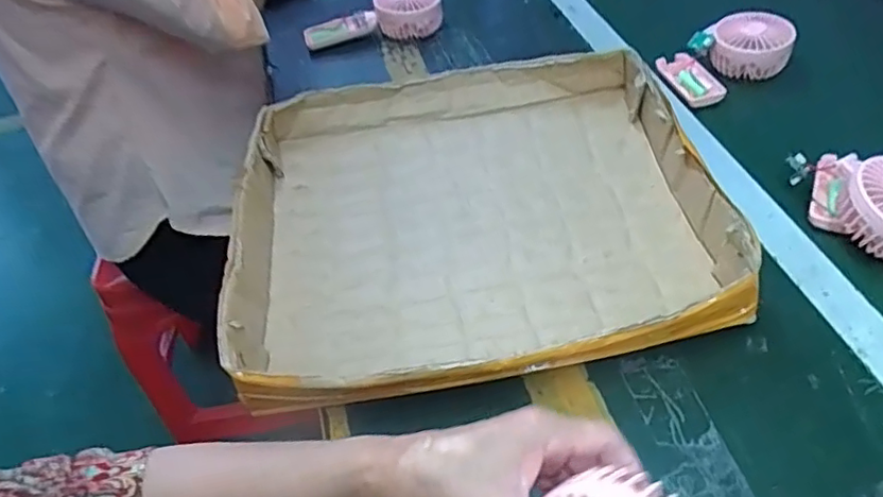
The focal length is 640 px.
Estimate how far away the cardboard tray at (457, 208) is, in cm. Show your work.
Edges: (217, 324), (760, 243)
Physical size ~ 49.3 cm
Size in the image = sqrt((760 - 217)**2 + (324 - 243)**2) = 549 px
Depth = focal length * physical size / size in the image = 640 * 49.3 / 549 = 57.5 cm
